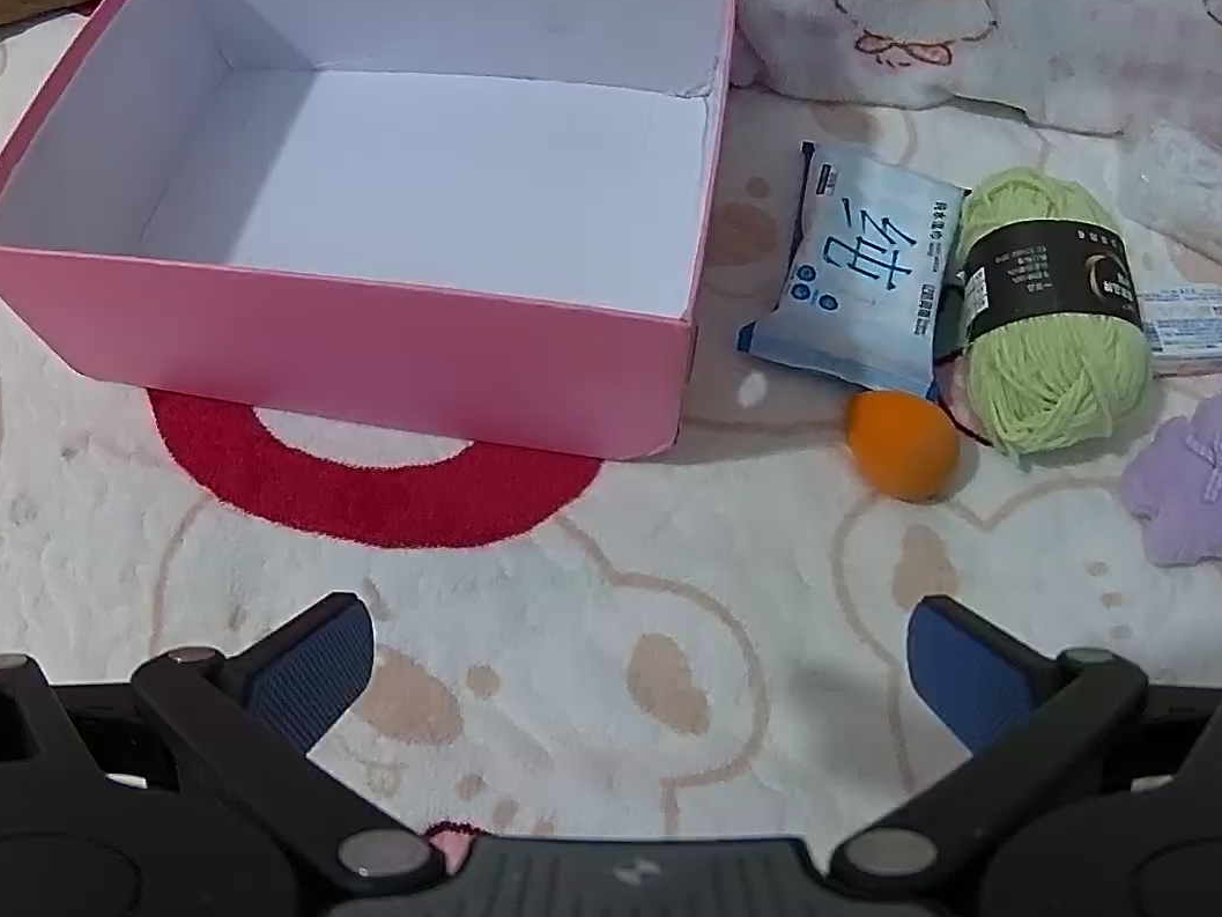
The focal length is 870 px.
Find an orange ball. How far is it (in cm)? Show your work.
Location: (901, 442)
Opposite edges: (902, 393), (902, 500)
Size in pixels = 500 - 393 = 107 px
Actual size ≈ 4.2 cm
Depth = focal length · actual size / size in pixels = 870 · 4.2 / 107 = 34.1 cm
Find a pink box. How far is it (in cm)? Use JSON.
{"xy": [368, 165], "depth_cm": 40.1}
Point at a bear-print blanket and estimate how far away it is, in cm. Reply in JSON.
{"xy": [669, 645], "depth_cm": 30.5}
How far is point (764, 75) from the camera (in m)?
0.417
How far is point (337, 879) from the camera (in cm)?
5.7
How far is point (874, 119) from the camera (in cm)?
41.9
